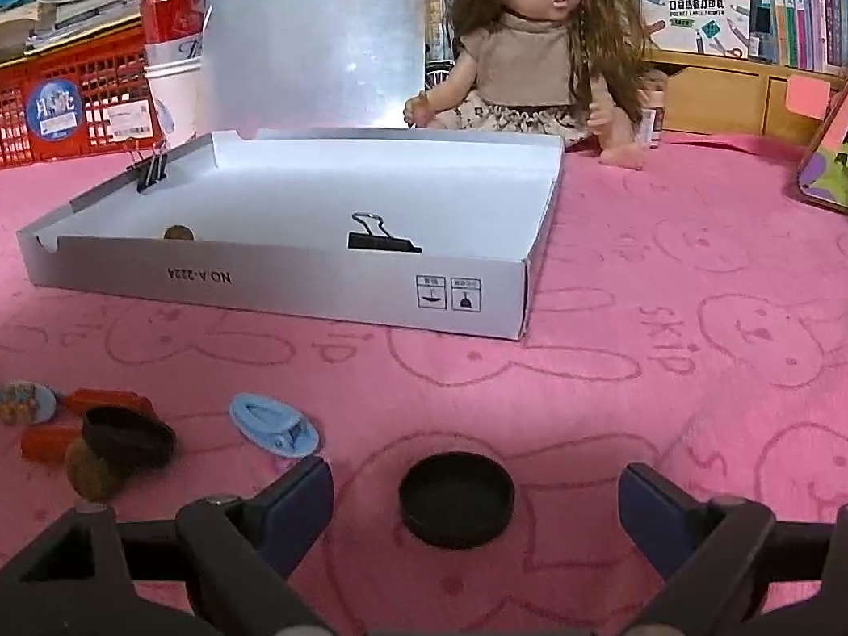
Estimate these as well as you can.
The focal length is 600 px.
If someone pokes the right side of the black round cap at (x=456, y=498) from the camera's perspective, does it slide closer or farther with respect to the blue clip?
closer
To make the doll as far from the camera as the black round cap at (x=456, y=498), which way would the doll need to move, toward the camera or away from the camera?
toward the camera
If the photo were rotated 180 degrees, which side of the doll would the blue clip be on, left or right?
right
